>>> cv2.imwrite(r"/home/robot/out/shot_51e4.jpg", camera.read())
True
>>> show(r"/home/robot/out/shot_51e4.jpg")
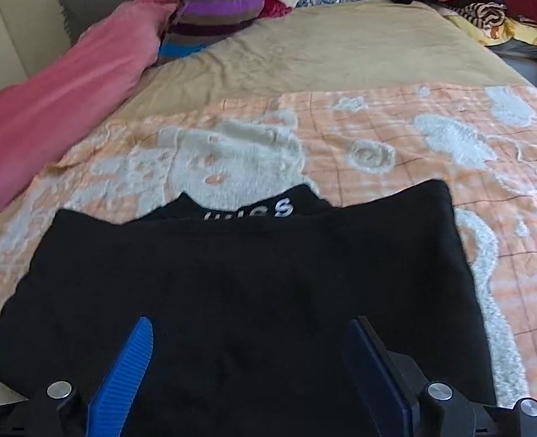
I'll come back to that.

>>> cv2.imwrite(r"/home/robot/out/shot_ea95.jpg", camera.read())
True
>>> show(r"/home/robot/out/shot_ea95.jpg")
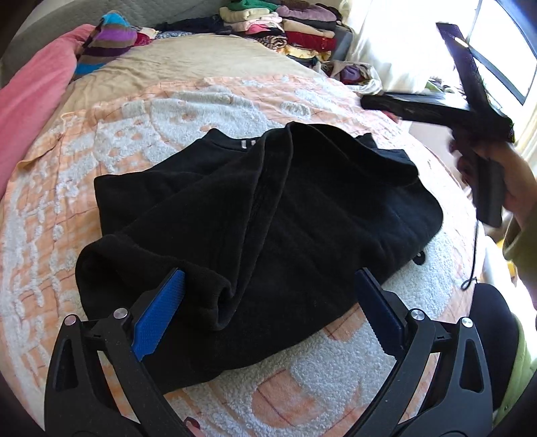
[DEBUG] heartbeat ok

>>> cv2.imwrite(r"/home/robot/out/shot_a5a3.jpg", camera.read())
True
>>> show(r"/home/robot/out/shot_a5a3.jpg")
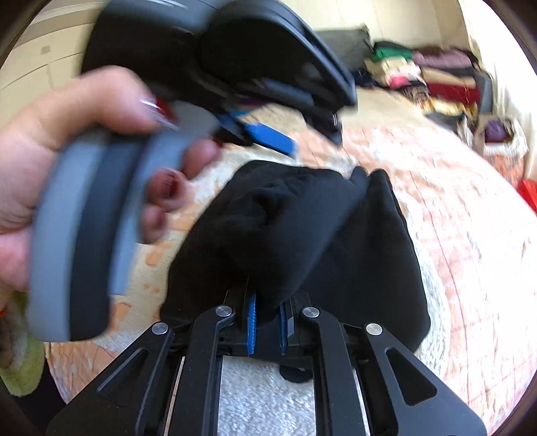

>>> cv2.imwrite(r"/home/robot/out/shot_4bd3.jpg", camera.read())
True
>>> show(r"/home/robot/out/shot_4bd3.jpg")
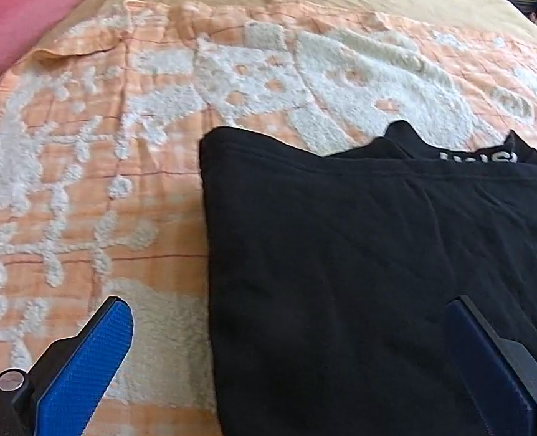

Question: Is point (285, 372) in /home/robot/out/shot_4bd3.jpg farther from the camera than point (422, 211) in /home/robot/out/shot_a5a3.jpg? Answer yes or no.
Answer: no

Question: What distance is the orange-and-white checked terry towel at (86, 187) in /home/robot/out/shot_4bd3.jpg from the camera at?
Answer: 0.258 meters

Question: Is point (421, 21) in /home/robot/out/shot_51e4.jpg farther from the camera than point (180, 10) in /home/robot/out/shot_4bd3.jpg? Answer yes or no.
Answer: yes

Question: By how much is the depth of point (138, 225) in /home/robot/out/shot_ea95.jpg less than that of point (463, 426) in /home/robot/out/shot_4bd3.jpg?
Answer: 0.034 meters

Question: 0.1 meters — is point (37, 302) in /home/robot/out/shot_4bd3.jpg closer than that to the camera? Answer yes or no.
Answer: no

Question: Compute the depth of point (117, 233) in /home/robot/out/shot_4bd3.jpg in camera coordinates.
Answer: 0.236 meters

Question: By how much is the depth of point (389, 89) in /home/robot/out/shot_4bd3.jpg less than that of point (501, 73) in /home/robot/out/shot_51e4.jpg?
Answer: 0.188 meters

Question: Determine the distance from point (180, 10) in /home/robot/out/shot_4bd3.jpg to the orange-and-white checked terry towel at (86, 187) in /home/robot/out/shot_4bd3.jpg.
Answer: 0.303 meters

